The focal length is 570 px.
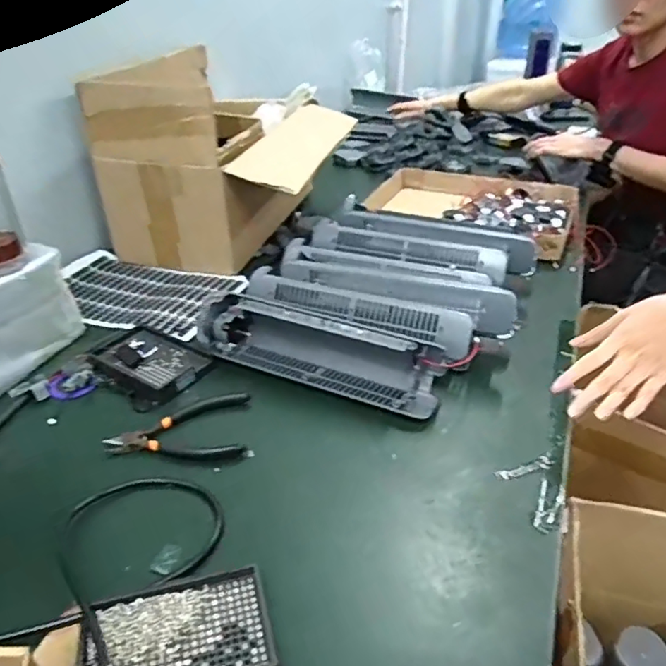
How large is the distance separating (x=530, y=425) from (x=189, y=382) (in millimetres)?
390

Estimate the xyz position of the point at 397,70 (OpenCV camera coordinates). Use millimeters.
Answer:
(231, -938, 2023)

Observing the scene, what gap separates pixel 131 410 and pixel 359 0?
181.9 centimetres

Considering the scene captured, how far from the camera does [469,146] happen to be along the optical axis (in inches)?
55.99

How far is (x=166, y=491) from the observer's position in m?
0.539

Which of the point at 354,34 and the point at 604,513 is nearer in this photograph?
the point at 604,513

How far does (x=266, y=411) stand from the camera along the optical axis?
62.3cm

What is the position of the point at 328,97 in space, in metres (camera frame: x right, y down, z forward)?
(-0.016, -0.838, 2.007)

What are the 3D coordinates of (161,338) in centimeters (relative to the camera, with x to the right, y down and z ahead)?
(-22.0, 0.7, 72.3)

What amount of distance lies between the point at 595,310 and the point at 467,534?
83.0 cm

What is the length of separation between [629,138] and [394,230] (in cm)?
65.2

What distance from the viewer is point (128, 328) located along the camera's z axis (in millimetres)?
755

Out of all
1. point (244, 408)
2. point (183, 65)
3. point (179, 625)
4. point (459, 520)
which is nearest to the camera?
point (179, 625)

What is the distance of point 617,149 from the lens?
116.2 centimetres

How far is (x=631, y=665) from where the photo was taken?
30.08 inches

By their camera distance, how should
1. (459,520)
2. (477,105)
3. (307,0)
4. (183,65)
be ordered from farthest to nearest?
(307,0)
(477,105)
(183,65)
(459,520)

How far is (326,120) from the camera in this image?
1.074m

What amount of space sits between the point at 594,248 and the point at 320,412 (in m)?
0.660

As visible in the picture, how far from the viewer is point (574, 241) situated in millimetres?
965

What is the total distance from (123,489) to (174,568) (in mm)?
107

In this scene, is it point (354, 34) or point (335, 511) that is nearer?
point (335, 511)

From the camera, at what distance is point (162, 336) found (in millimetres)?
726
